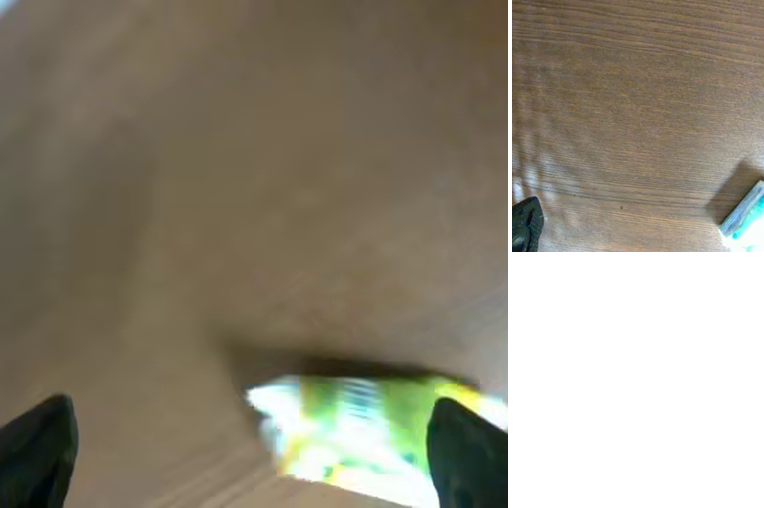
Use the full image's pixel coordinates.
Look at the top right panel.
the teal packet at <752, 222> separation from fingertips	0.188 m
